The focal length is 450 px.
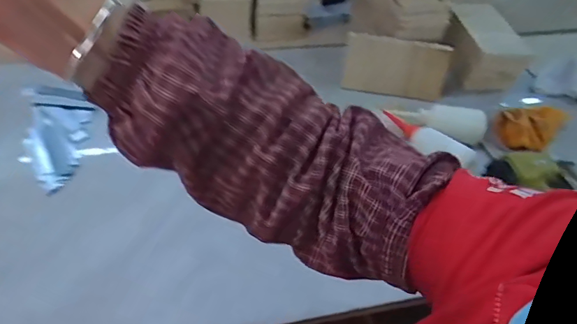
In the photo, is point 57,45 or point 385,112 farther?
point 385,112

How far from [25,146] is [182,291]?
1.157ft

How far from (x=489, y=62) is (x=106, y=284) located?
785 mm

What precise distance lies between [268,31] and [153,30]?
2.477 feet

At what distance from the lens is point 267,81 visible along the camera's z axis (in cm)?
29.8

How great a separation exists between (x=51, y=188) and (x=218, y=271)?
281 millimetres

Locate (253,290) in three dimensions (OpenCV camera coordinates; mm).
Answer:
(-49, 177, 626)

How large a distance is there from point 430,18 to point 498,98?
0.244 metres

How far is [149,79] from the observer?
25.3 centimetres

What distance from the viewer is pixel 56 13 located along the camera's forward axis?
0.760 feet

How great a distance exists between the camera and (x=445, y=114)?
0.818 meters

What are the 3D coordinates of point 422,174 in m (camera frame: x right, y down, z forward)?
(0.081, 0.007, 0.273)

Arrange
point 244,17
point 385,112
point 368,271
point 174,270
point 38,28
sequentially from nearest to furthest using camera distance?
1. point 38,28
2. point 368,271
3. point 174,270
4. point 385,112
5. point 244,17

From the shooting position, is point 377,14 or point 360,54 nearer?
point 360,54

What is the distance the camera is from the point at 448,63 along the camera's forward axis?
0.886m

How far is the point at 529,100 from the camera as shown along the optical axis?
948 mm

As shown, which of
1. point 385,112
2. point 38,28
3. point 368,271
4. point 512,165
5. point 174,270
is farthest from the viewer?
point 385,112

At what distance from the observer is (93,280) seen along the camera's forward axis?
0.582m

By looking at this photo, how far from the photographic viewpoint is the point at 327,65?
3.421 ft

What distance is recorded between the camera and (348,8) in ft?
3.393

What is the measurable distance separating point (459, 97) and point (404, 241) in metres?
0.744

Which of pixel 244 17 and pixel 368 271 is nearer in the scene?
pixel 368 271

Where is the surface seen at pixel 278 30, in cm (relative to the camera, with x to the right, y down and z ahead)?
(-2.2, -28.8, 99.1)
